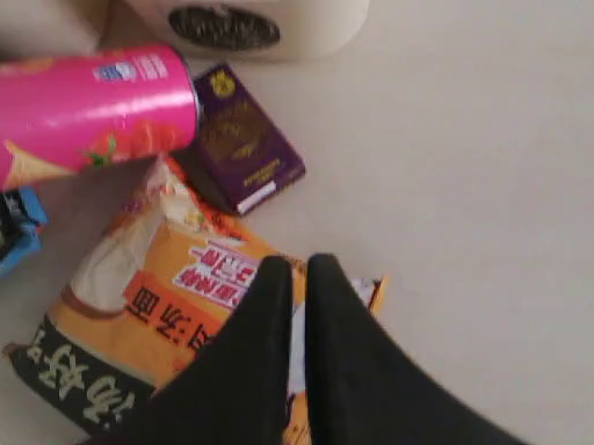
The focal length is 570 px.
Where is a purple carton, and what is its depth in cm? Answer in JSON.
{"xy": [241, 139], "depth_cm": 34.5}
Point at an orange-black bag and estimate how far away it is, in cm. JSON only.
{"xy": [154, 319], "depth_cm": 29.8}
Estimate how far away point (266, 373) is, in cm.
7.4
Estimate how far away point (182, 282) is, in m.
0.30
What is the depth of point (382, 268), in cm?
34.1
